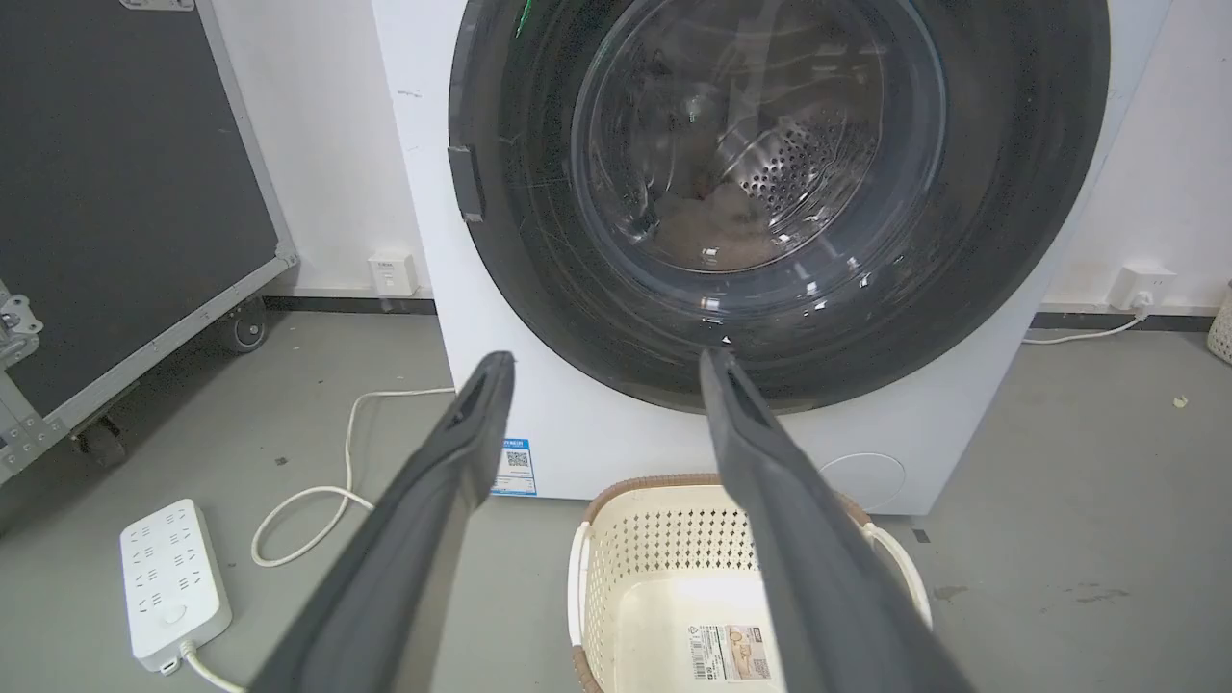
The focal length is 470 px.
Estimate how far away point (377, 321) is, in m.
1.152
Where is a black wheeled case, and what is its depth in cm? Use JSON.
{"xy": [115, 192], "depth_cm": 69.3}
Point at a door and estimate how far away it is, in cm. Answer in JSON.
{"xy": [539, 269], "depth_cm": 43.4}
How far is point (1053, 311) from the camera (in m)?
0.999
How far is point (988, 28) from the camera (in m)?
0.304
